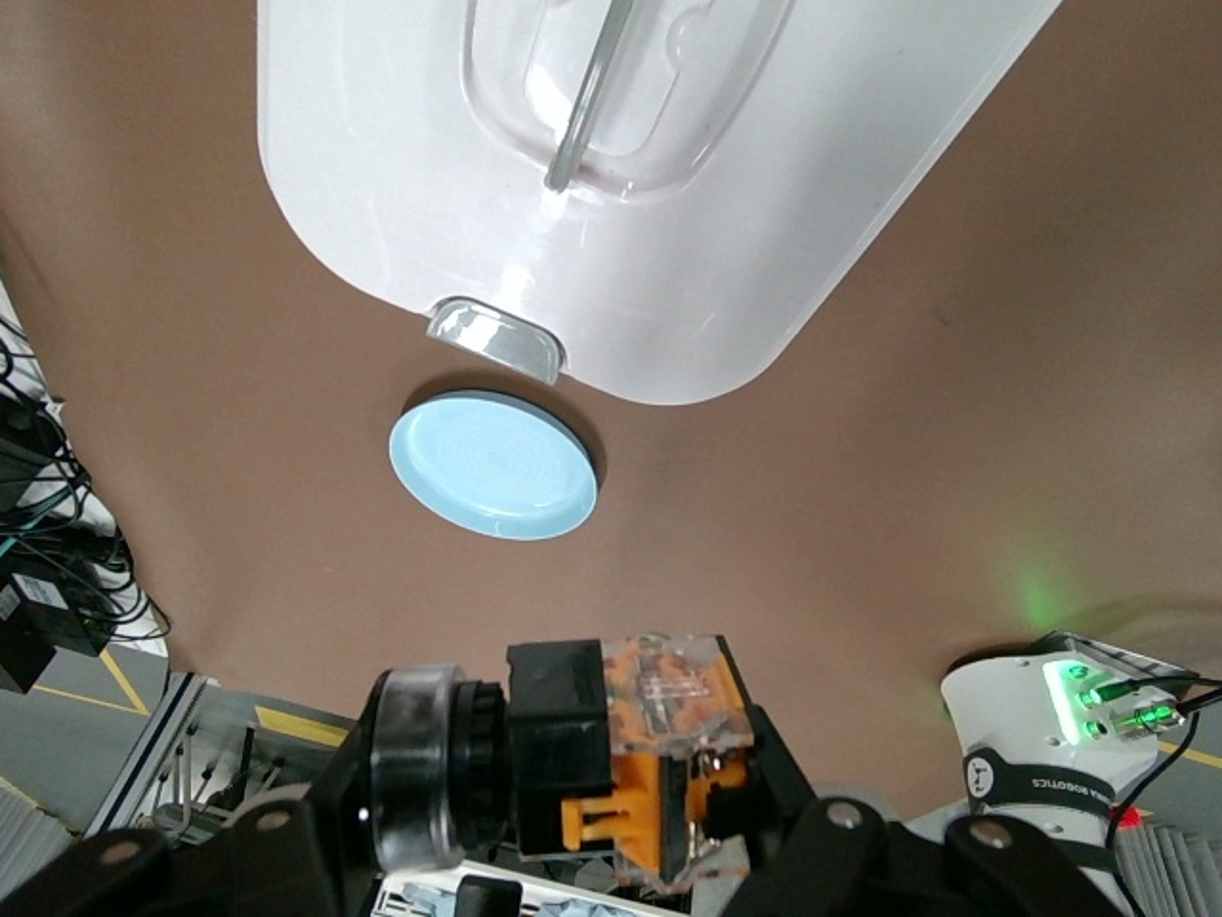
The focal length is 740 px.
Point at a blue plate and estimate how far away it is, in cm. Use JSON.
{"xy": [485, 459], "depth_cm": 65.4}
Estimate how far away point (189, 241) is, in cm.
53.2
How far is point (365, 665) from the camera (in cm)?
106.0
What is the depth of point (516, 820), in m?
0.12
